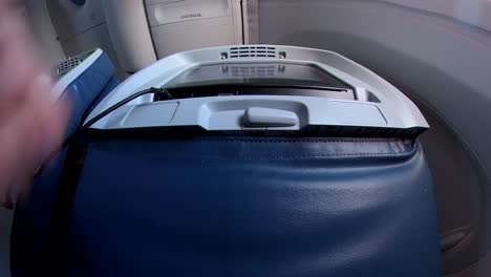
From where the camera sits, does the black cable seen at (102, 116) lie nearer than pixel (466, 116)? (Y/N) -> Y
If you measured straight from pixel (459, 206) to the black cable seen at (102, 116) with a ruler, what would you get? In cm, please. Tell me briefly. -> Roughly 61.5 centimetres.
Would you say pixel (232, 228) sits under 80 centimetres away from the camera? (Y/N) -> Y
